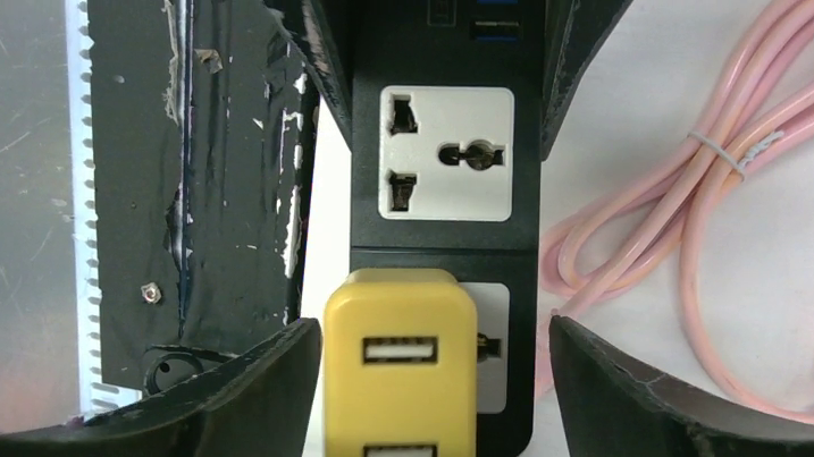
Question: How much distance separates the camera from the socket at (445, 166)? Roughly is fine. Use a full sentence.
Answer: The estimated depth of the socket at (445, 166) from the camera is 12 centimetres.

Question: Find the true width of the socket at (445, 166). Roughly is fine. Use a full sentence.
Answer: The socket at (445, 166) has a width of 3 centimetres.

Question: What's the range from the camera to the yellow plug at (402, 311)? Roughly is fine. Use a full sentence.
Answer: The yellow plug at (402, 311) lies at roughly 8 centimetres from the camera.

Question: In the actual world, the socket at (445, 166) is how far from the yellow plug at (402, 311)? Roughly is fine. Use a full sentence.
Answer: Measured in 3D, the distance from the socket at (445, 166) to the yellow plug at (402, 311) is 6 centimetres.

